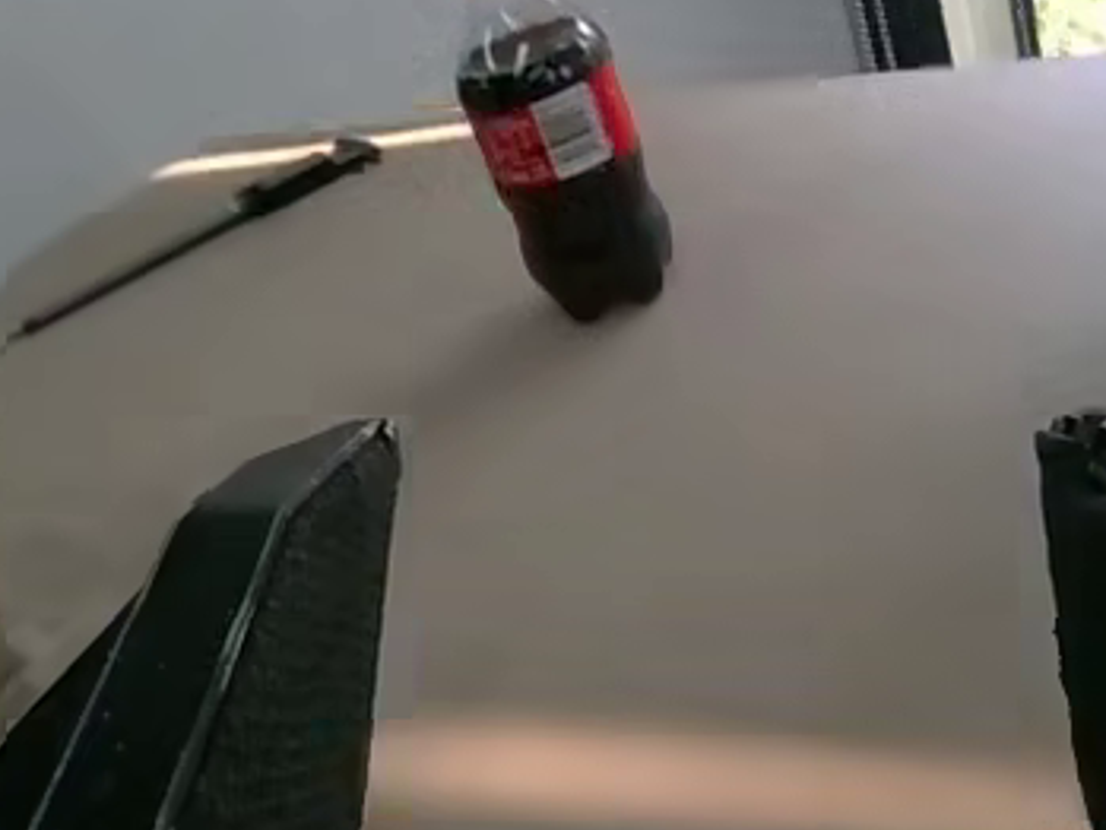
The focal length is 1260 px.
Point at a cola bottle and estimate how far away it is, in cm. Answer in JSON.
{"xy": [540, 93], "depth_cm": 44.1}
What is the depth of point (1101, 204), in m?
0.46
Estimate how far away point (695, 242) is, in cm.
53.3
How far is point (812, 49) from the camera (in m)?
0.87
